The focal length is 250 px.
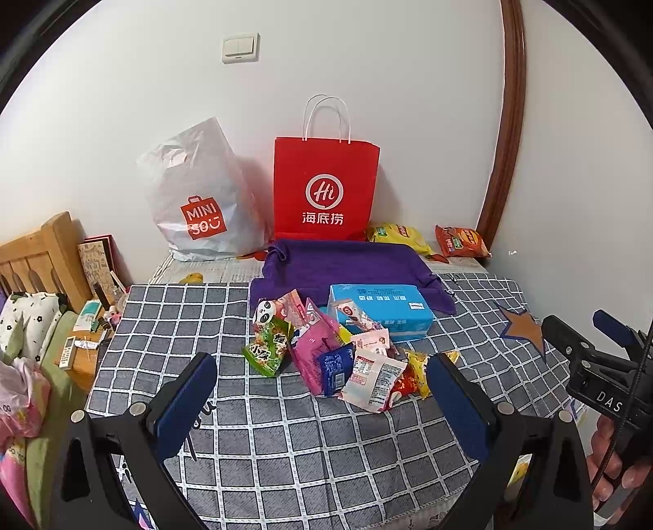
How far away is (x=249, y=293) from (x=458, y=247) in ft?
1.955

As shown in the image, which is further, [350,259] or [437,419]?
[350,259]

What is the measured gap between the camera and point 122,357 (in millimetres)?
284

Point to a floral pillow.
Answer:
(24, 318)

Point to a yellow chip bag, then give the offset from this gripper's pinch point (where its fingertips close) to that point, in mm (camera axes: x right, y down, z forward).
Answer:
[398, 236], offset (203, -159, 510)

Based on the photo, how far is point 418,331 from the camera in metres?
0.377

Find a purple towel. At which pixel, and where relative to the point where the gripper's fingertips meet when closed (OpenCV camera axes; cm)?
[347,265], offset (5.7, -7.6, 43.6)

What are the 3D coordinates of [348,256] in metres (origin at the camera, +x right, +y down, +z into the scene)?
(0.063, -0.065, 0.595)

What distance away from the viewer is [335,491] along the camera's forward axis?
195 millimetres

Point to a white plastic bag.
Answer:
(196, 195)

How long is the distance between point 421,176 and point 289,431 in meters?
0.694

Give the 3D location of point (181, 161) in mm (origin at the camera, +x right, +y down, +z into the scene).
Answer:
(-264, -230, 380)

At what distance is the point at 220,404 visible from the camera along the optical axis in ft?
0.864

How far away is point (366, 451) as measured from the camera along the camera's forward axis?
237 millimetres

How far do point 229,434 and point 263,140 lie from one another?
604mm

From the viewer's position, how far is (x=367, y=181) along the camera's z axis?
521 millimetres

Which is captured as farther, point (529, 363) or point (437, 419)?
point (529, 363)

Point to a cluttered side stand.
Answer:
(81, 346)

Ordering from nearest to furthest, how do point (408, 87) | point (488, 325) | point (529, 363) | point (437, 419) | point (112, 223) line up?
1. point (437, 419)
2. point (529, 363)
3. point (488, 325)
4. point (408, 87)
5. point (112, 223)

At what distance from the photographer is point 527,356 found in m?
0.342

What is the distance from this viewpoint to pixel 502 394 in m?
0.289

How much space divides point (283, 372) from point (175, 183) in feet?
1.356

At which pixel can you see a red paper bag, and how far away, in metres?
(324,191), 0.534 metres
